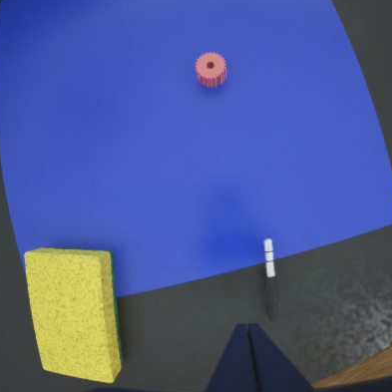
How far to the side of the end effector does the sponge seen at column 75, row 311 lie? In centimetres, please.
left: 13
How far to the side of the end effector does the gear seen at column 213, row 74 lie? In centimetres, please.
left: 2
Along the approach axis only, how far from the fingertips to the sponge seen at column 75, row 311? In centimetres, please. Leave out the unit.
6
From the tips of the fingers, how far forward along the approach axis is the gear seen at column 213, row 74? In centimetres, please. Leave out the unit.
7
Give the up/down error between the gripper's forward axis and the gear seen at column 213, row 74, measured in the wrist camera view. In centimetres, please.
up: 16
